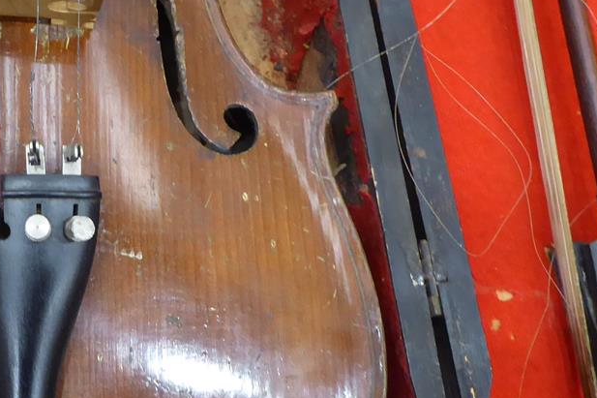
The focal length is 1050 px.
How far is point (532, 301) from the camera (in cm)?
31.9
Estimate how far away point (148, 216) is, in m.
0.245
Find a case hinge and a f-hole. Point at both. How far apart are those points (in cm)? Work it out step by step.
Case hinge: at (431, 278), depth: about 26.5 cm
F-hole: at (175, 46), depth: about 26.9 cm
Offset across the image: about 8.7 cm
Depth offset = 26.9 - 26.5 = 0.4 cm
Total distance = sqrt(offset across the image^2 + depth offset^2) = sqrt(8.7^2 + 0.4^2) = 8.7 cm
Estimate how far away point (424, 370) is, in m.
0.257
